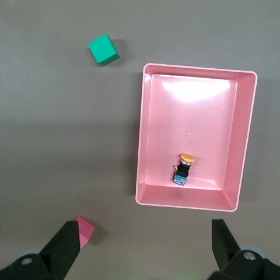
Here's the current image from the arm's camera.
does the gripper need to shift right to line up with the button located at (183, 170)
[A] No
[B] Yes

B

need the TCP aimed at the bin located at (246, 134), camera frame up or down?
[A] down
[B] up

B

how much to nudge the hand left or right for the bin located at (246, 134)
[A] right: 8 inches
[B] left: 8 inches

A

From where this photo was taken, how far away is the bin located at (246, 134)?
[A] 9 inches
[B] 19 inches

B

